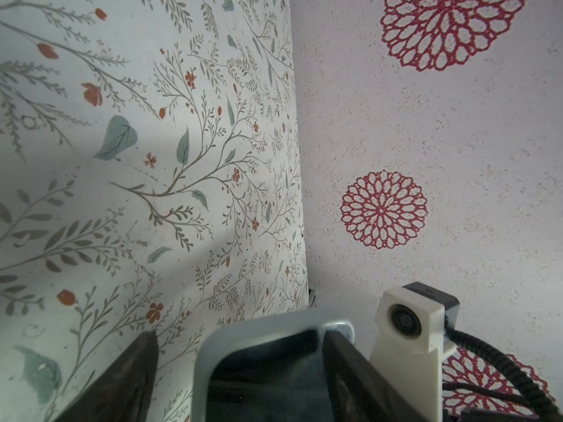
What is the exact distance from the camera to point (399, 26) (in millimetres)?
519

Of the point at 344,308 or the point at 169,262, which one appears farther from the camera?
the point at 344,308

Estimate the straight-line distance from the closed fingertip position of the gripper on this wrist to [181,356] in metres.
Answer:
0.126

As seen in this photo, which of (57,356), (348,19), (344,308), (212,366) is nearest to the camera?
(212,366)

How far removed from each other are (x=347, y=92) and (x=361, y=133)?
3.67 inches

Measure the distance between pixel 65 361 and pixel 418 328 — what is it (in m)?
0.210

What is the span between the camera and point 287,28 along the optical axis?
19.13 inches

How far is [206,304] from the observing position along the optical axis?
21.6 cm

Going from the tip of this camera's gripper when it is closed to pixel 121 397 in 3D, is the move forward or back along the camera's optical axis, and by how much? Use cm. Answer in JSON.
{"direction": "back", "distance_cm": 3.2}

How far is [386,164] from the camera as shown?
0.574 metres

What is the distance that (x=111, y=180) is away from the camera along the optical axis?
128 millimetres

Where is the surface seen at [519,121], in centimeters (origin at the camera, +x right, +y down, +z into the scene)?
(41.0, -14.7, 50.0)

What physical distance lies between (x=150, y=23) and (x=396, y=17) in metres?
0.533

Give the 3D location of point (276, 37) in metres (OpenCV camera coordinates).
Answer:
(-0.012, -0.288, 0.422)

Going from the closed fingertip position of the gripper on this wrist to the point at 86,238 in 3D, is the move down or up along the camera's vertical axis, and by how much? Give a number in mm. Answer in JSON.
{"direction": "up", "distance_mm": 36}

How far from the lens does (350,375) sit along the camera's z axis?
7.8 cm

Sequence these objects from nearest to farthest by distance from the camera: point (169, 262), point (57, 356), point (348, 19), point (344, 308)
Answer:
point (57, 356), point (169, 262), point (348, 19), point (344, 308)

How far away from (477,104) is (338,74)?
261mm

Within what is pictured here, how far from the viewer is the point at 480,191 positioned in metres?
0.535

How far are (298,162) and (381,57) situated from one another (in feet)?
0.861

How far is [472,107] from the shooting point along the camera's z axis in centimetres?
51.3

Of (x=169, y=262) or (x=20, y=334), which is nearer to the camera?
(x=20, y=334)

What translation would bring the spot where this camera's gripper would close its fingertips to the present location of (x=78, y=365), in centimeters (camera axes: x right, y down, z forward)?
(-9.0, 2.7, 1.6)

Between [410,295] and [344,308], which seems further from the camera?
[344,308]

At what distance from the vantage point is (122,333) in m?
0.133

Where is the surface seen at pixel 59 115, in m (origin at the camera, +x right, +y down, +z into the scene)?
(-0.113, -0.046, 0.102)

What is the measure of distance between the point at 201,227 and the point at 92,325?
109mm
